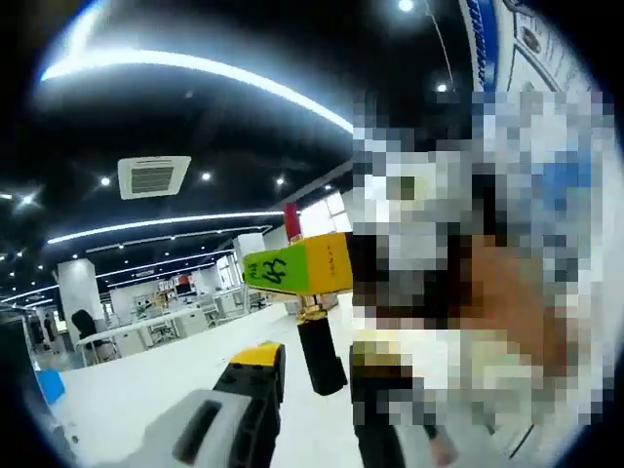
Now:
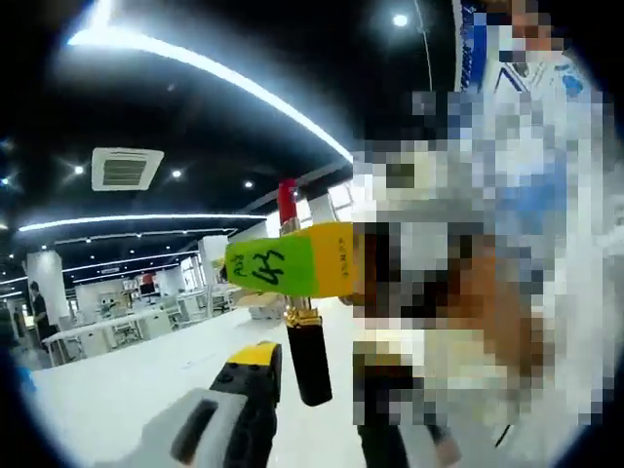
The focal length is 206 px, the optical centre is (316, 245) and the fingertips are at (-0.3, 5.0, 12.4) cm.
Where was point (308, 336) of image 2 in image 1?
[318, 332]
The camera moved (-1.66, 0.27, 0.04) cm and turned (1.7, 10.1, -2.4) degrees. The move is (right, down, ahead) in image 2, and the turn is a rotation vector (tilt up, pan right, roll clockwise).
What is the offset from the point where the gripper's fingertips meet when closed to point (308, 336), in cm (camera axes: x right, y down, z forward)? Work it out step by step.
In image 1: (318, 332)
Lens distortion: small
Without the rotation = (318, 332) rotated by (-1.7, -10.1, 2.4) degrees = (277, 340)
Shift in x = 277 - 308 = -31 px
Pixels from centre = 277 - 316 = -39 px
Depth = (focal length * move right - pixels from centre * move ahead) / shift = (206 * (-1.66) - (-39) * 0.04) / (-31) = (-341.96 - (-1.56)) / (-31) = -340.4 / (-31) = 11.0 cm
Right of the camera ≈ -0.5 cm
Down from the camera ≈ 5.2 cm
Offset = (right, down, depth) - fingertips = (-0.5, 5.2, 11.0) - (-0.3, 5.0, 12.4) = (-0.2, 0.2, -1.4) cm
Would closing now pinch that exact spot? yes
